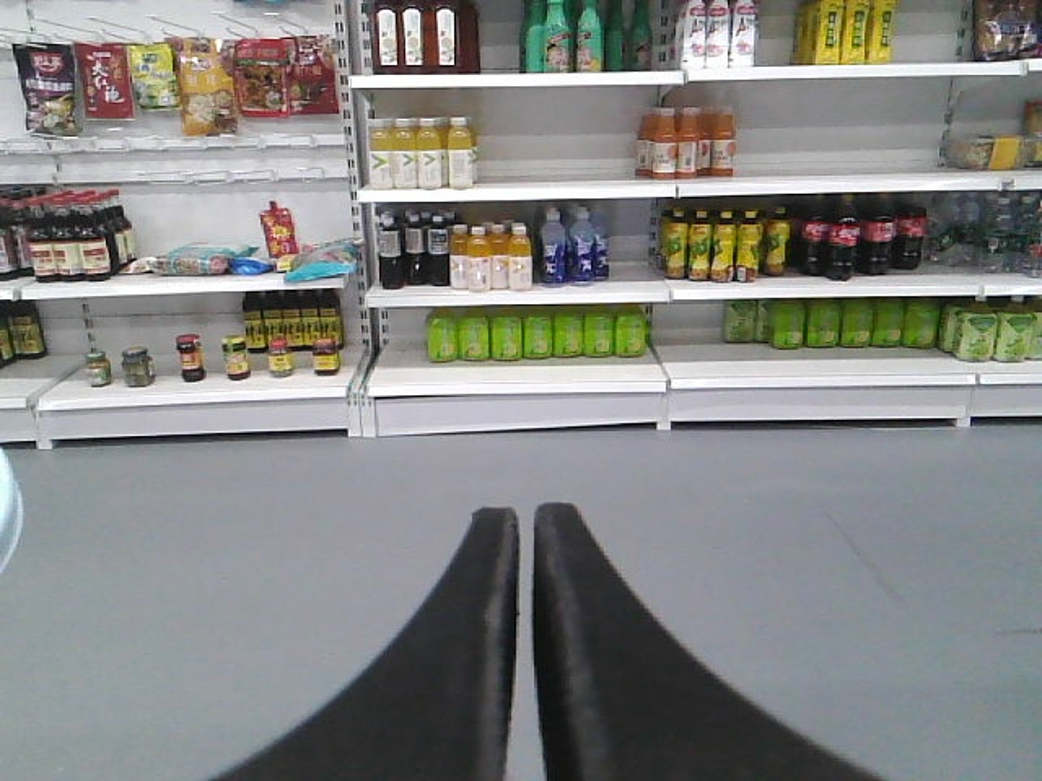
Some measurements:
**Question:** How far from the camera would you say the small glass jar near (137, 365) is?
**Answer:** About 2344 mm from the camera.

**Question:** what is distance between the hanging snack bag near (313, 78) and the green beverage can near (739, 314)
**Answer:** My estimate is 1455 mm.

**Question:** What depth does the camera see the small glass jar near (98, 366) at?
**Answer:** The small glass jar near (98, 366) sits about 2382 mm away.

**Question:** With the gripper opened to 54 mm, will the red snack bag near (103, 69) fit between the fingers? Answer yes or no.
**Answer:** no

